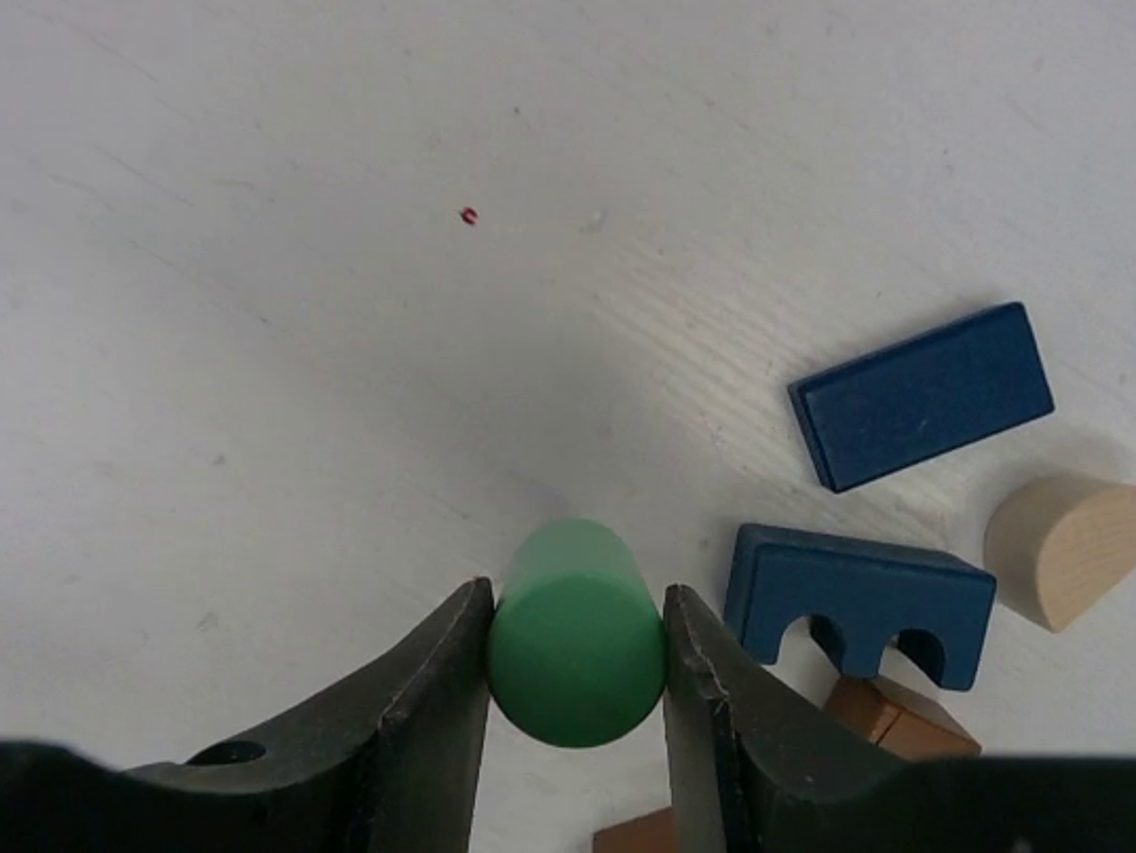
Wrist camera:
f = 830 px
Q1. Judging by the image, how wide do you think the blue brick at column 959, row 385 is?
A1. 2.9 cm.

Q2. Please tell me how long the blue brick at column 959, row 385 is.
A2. 6.0 cm.

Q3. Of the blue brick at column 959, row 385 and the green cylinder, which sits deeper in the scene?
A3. The blue brick.

